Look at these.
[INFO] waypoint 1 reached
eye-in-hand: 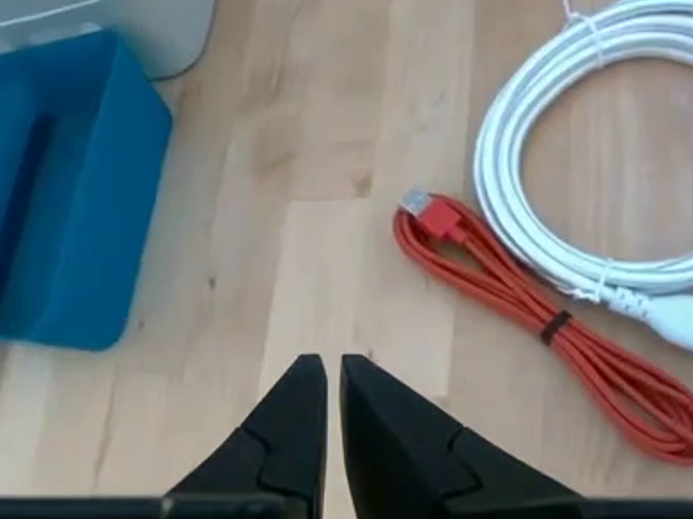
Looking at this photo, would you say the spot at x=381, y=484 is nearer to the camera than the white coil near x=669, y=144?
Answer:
yep
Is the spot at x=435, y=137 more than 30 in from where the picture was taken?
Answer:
nope
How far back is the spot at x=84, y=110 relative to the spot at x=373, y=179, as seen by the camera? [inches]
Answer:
approx. 3.2 in
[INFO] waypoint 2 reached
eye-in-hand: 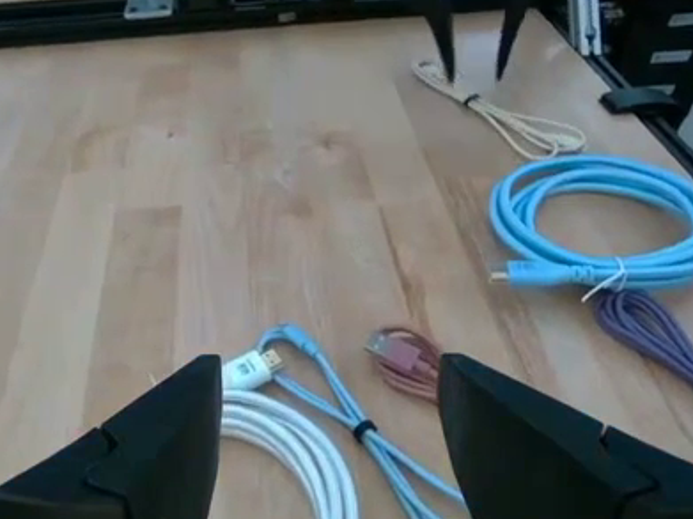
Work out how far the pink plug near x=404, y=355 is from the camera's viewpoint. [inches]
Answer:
approx. 12.5 in
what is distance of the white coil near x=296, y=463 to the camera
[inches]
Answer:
approx. 10.4 in
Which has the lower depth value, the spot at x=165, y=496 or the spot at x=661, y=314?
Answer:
the spot at x=165, y=496
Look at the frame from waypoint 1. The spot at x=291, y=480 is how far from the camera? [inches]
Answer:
approx. 2.4 in
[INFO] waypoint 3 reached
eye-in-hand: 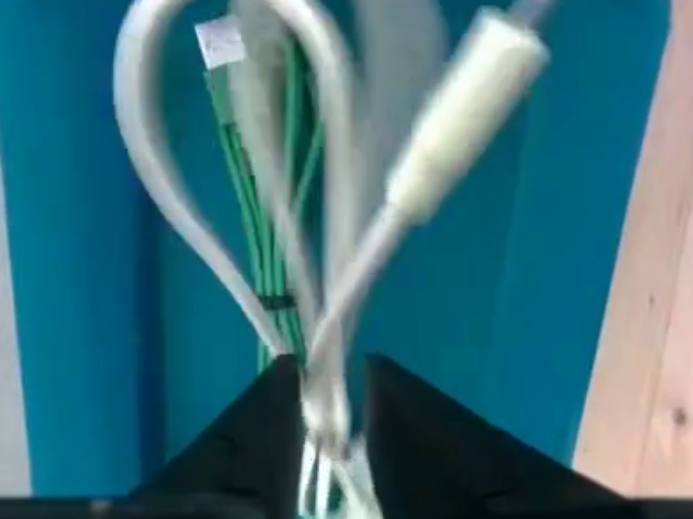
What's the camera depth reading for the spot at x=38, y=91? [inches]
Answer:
approx. 4.8 in
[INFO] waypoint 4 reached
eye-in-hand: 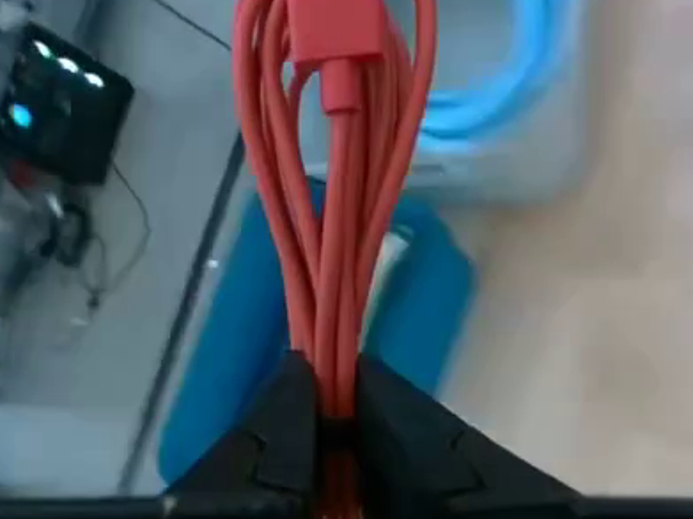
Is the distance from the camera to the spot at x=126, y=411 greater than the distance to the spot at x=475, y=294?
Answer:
yep
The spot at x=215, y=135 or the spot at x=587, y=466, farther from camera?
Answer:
the spot at x=215, y=135
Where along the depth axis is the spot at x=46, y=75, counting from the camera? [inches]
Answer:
approx. 80.1 in
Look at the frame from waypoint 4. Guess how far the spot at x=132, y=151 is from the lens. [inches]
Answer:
approx. 84.3 in
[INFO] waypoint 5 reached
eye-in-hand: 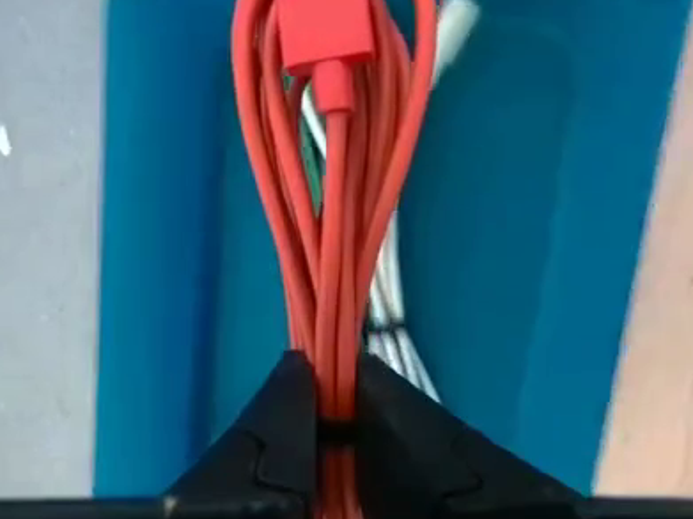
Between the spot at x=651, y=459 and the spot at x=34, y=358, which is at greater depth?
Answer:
the spot at x=34, y=358
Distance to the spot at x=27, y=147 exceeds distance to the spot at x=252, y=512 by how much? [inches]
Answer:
approx. 44.7 in
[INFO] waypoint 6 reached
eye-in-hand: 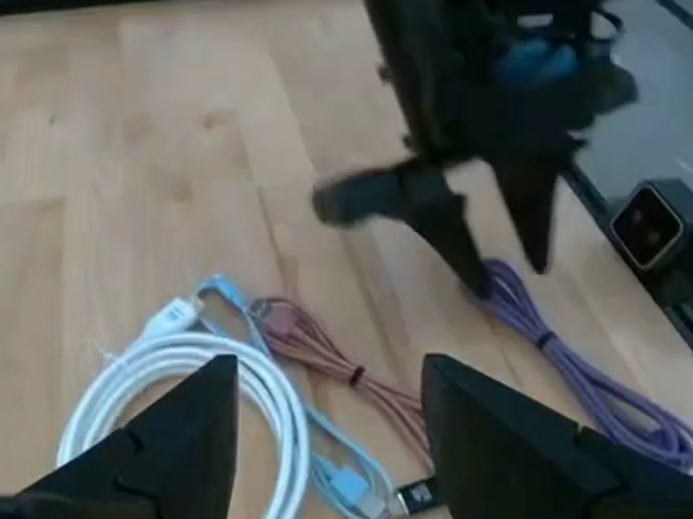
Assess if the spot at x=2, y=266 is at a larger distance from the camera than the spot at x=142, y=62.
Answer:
nope
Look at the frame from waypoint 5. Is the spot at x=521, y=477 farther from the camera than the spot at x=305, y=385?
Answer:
nope
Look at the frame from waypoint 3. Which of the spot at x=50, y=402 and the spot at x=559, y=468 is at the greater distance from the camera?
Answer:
the spot at x=50, y=402
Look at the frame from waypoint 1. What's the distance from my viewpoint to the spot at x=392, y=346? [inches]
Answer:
approx. 10.8 in
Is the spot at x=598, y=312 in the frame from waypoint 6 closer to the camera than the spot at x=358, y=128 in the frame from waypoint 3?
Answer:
nope
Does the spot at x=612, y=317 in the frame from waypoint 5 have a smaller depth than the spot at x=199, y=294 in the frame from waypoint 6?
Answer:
yep
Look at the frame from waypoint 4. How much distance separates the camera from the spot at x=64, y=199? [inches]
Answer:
approx. 91.5 in
